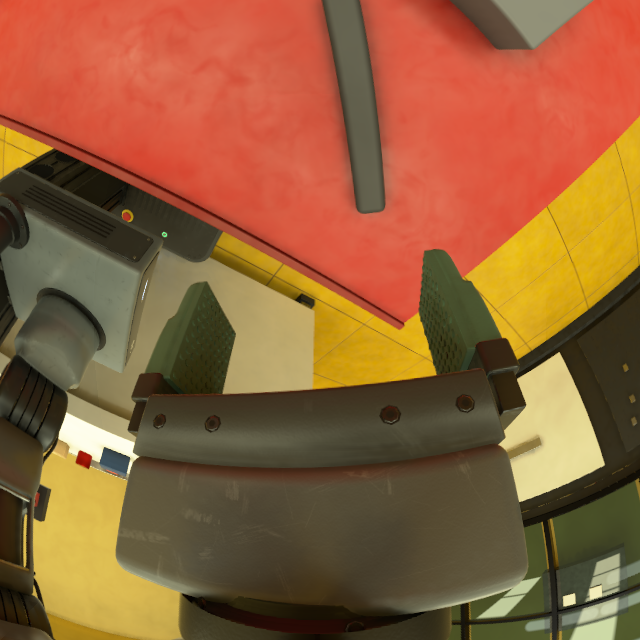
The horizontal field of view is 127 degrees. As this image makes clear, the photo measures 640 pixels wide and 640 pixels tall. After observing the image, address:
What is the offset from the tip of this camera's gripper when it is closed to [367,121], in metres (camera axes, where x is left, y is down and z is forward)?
(-0.041, -0.156, 0.070)

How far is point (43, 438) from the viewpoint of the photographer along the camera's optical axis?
239 millimetres

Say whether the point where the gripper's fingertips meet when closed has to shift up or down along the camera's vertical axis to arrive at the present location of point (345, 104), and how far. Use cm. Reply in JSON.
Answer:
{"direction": "up", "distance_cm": 16.7}

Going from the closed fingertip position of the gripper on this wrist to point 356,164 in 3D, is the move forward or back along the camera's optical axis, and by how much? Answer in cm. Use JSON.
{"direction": "forward", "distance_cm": 10.1}

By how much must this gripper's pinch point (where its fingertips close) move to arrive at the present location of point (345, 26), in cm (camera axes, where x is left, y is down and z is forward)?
(-2.1, -21.5, 0.8)

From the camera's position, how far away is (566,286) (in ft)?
4.192

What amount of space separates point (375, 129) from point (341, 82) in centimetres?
5.1

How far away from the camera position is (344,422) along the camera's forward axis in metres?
0.061

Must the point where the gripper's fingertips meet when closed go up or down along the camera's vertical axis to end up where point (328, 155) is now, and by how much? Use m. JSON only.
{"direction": "up", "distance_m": 0.142}

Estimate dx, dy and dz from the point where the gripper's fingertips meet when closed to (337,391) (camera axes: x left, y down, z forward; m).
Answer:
(-0.005, 0.028, -0.064)

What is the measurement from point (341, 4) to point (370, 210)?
0.648ft

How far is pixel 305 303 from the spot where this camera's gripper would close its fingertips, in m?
1.228

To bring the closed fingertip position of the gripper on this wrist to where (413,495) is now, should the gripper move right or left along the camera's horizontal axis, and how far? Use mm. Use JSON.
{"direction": "right", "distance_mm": 19}

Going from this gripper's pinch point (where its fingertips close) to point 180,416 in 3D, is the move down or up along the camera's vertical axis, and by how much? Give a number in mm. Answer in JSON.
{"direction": "down", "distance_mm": 37}

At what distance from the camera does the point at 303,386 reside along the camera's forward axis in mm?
1024

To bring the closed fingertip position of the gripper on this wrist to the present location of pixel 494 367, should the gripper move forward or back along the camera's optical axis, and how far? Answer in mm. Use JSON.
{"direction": "back", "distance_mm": 63}

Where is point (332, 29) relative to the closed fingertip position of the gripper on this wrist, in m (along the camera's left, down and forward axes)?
(-0.011, -0.214, 0.011)

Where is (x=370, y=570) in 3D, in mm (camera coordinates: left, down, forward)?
(-9, 46, 38)

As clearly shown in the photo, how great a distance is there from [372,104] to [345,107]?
23mm

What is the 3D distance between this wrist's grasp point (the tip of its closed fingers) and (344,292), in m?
0.229
